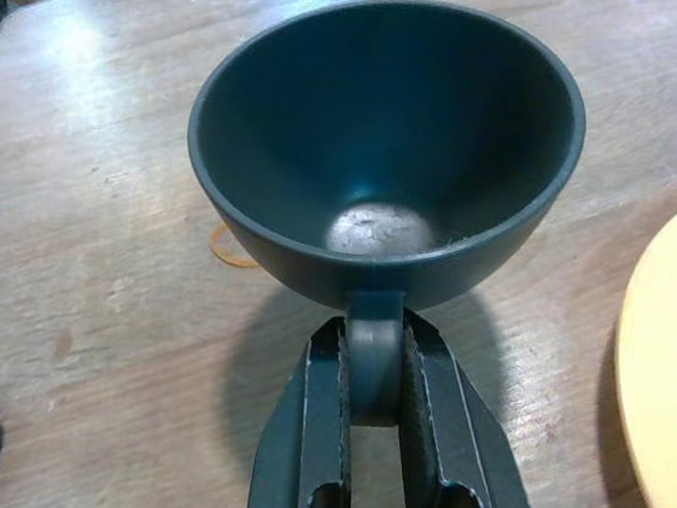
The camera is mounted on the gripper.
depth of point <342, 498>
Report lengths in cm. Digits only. 6.4
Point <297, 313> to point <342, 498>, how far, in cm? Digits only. 13.0
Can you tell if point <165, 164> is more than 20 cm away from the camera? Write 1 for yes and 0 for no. 1
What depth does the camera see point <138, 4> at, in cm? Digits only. 39.5
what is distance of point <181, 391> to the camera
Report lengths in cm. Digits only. 17.9
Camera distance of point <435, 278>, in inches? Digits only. 3.6
